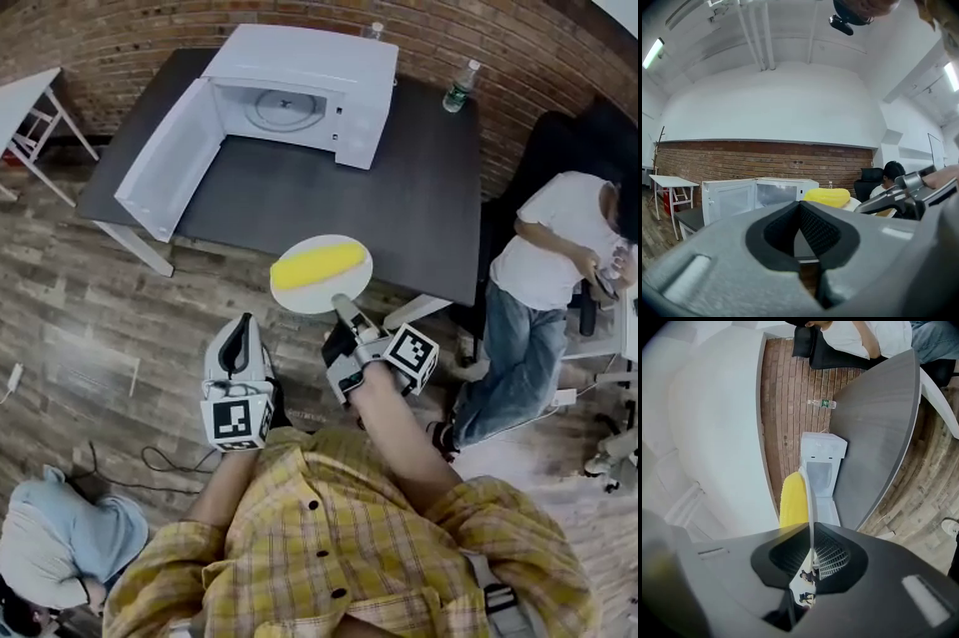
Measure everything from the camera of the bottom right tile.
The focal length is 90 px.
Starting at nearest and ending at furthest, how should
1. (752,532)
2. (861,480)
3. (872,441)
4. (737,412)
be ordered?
1. (872,441)
2. (861,480)
3. (737,412)
4. (752,532)

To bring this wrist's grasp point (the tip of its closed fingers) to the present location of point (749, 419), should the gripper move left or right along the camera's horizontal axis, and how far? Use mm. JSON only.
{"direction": "left", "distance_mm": 471}

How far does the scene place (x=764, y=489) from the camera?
1148 millimetres

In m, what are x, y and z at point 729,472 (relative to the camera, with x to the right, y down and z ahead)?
(-0.868, -0.083, 1.029)

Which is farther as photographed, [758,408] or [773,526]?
[773,526]

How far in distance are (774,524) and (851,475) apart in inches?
65.87

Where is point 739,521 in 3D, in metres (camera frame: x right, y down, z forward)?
(-1.280, 0.851, 1.720)

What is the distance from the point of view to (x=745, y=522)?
170.2 cm

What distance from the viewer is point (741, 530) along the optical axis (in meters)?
2.007

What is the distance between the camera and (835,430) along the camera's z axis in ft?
2.080

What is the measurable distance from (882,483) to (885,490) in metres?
0.027

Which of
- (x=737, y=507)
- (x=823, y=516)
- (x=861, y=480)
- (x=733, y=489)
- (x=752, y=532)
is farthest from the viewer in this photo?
(x=752, y=532)

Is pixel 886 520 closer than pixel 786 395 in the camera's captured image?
No

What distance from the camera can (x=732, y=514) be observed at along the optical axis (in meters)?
1.594

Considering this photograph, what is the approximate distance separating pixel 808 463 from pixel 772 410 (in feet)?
2.193

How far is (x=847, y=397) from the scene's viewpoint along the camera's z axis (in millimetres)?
394

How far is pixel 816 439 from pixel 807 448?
65 millimetres

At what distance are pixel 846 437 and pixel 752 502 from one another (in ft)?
4.646

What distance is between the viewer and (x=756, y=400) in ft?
2.062

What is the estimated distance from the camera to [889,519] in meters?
0.748

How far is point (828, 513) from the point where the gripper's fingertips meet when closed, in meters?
0.542

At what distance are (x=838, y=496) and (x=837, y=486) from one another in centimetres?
6.7

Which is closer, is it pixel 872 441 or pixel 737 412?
pixel 872 441

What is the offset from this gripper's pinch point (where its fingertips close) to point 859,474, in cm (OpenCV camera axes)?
(23.8, -7.4, 23.8)

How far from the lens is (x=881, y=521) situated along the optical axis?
87.1 centimetres

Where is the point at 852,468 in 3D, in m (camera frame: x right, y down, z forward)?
(0.249, -0.055, 0.401)

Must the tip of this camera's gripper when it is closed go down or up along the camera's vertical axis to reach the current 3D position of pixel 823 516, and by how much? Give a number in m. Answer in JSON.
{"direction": "down", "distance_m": 0.193}
